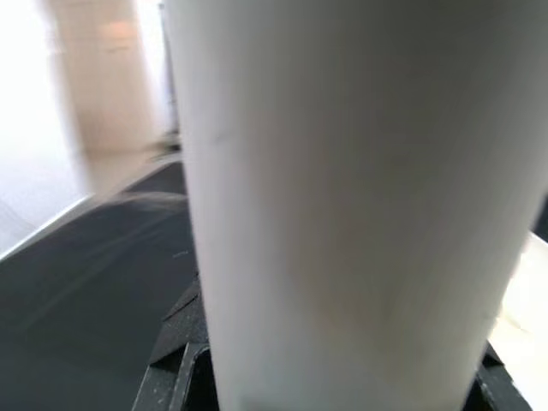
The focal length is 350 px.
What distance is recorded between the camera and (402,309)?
5.2 centimetres

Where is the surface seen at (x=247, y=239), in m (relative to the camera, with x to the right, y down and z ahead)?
(-0.004, 0.006, 0.052)

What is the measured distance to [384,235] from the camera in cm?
4.7

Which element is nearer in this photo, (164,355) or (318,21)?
(318,21)

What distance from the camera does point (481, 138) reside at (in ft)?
0.140

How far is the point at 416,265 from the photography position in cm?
4.9

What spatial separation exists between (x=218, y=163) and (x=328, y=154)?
16mm

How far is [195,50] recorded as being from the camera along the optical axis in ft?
0.150

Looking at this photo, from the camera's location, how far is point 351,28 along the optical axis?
4.0 centimetres

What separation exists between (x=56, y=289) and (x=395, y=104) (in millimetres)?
501

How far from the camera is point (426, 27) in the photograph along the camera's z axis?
0.039 m

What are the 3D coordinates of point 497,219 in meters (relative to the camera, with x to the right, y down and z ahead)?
(0.031, 0.003, 0.048)

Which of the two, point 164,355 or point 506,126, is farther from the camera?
point 164,355

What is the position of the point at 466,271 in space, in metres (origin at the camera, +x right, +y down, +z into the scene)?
(0.028, 0.011, 0.051)

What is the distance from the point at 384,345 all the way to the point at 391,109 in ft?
0.122

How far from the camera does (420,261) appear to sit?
0.160 feet

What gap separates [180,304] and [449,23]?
74 mm

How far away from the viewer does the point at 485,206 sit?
46 millimetres
